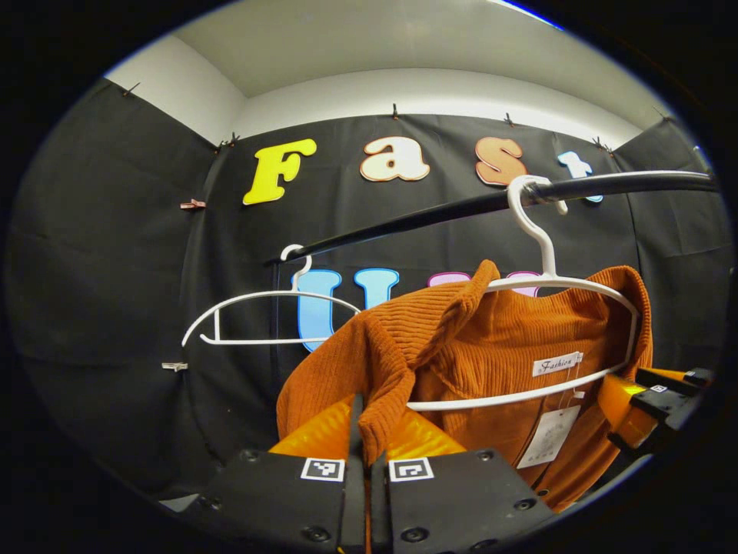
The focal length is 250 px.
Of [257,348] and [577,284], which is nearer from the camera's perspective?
[577,284]

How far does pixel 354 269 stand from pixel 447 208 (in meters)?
0.523

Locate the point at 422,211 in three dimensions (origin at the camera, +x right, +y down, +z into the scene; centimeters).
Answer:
(5.3, -7.3, 23.1)

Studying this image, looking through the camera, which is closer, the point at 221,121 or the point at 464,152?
the point at 464,152

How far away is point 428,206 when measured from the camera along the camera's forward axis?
2.386ft

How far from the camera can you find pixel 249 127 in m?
1.217

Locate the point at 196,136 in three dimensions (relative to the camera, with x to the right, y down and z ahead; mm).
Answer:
(-814, -764, 757)

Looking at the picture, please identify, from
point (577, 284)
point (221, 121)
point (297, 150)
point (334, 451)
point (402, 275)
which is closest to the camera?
point (334, 451)

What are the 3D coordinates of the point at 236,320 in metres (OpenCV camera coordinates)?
(-0.453, 0.166, 0.741)

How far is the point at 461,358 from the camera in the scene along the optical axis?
16.6 centimetres

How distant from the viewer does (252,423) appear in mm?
690

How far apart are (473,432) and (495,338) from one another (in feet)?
0.299

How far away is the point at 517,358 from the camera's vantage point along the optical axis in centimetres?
16.4

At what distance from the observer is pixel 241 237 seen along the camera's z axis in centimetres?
79.0

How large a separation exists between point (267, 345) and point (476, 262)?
27.88 inches

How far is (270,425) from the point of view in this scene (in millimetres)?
686

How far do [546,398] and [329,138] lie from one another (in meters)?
1.038

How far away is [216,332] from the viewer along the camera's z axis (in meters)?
0.330

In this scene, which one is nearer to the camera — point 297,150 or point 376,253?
point 376,253

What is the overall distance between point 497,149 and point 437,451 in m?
0.983

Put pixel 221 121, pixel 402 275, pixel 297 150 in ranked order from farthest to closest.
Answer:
pixel 221 121 > pixel 297 150 > pixel 402 275

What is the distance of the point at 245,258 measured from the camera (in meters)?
0.773

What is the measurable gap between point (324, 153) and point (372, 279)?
57.6 cm
